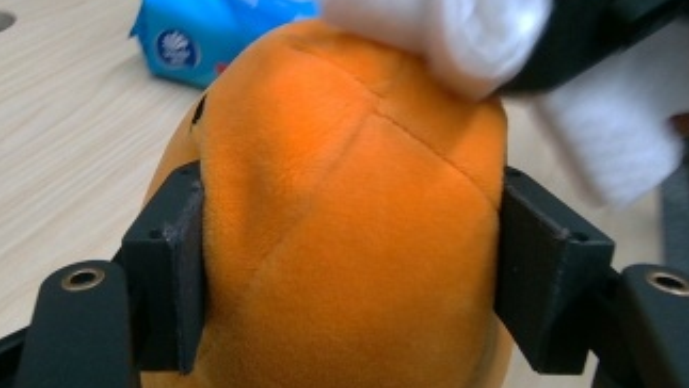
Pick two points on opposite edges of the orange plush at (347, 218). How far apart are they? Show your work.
Physical span ≈ 5.1 cm
Endpoints: (203, 218), (495, 218)
Span in pixels = 495 - 203 = 292 px
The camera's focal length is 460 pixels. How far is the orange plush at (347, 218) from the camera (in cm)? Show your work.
Distance = focal length * physical span / span in pixels = 460 * 5.1 / 292 = 8.0 cm
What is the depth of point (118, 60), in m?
0.36
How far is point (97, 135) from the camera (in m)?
0.29
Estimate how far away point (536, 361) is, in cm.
7.4
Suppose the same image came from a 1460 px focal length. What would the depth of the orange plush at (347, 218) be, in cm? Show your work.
Distance = focal length * physical span / span in pixels = 1460 * 5.1 / 292 = 25.5 cm
